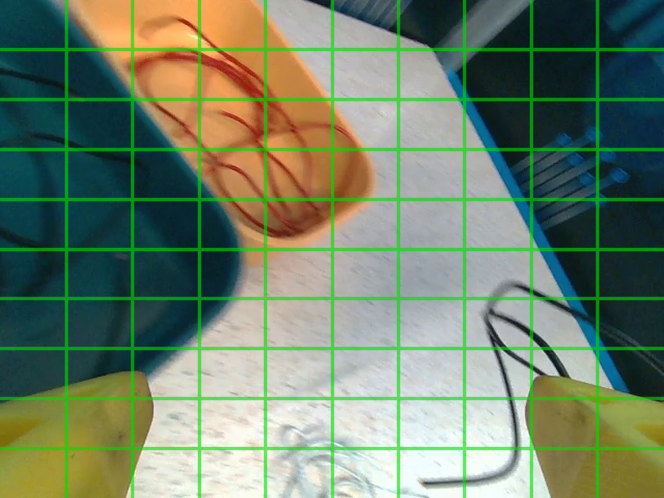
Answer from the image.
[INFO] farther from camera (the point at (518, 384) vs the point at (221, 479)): point at (518, 384)
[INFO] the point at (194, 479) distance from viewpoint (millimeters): 228
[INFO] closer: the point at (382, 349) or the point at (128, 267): point at (128, 267)
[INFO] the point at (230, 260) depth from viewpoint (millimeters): 228
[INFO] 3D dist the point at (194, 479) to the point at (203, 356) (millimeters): 70
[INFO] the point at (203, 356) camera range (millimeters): 261
